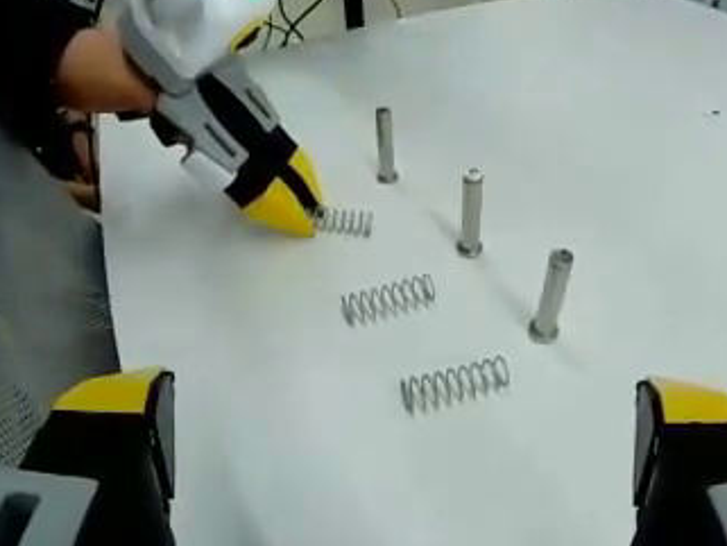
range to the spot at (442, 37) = 601 millimeters.
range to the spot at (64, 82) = 246 millimeters.
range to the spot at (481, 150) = 384 millimeters.
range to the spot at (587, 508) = 177 millimeters.
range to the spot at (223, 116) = 287 millimeters.
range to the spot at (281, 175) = 316 millimeters.
